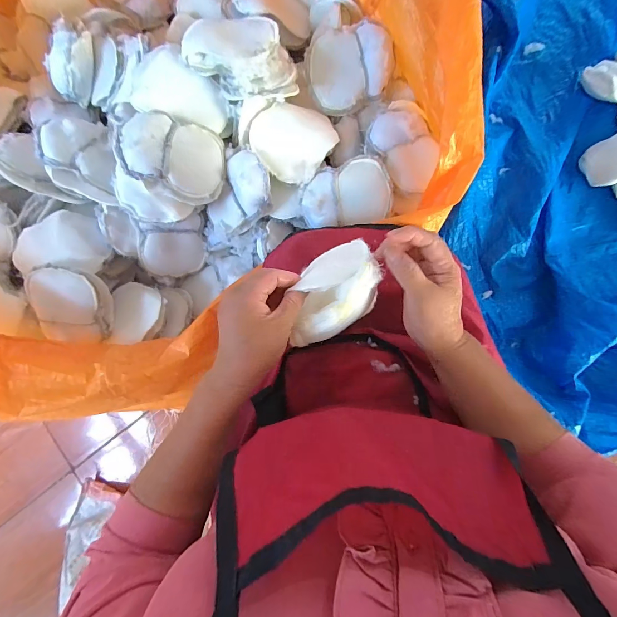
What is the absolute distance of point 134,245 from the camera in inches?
25.85

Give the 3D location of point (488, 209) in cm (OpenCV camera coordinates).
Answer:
(43.9, -24.3, 78.9)

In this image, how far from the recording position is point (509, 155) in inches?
30.04

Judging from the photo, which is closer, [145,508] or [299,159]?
[145,508]

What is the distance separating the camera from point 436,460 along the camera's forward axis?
0.240m

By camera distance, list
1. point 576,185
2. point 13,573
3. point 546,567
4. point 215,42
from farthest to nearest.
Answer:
point 13,573, point 576,185, point 215,42, point 546,567

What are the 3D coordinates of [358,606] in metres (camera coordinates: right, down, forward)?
(0.025, 0.151, 0.164)

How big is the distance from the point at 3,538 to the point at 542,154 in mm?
1732

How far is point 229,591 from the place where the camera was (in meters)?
0.173

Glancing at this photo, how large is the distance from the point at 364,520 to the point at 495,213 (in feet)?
2.646

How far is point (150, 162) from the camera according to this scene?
53.4cm

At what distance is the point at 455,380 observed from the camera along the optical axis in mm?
352

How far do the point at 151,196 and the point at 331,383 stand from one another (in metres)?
0.454

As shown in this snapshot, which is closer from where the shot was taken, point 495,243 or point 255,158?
point 255,158

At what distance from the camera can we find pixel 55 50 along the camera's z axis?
628 millimetres

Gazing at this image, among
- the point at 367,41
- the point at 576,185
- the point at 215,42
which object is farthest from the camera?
the point at 576,185

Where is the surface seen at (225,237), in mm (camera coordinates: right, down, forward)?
(-173, -149, 677)

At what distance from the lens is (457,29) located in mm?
479

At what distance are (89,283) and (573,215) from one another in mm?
1076

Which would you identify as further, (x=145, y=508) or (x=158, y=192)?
(x=158, y=192)

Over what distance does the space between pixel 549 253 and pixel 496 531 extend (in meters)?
0.777

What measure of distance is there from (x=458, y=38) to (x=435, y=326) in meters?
0.449

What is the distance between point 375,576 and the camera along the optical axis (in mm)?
177
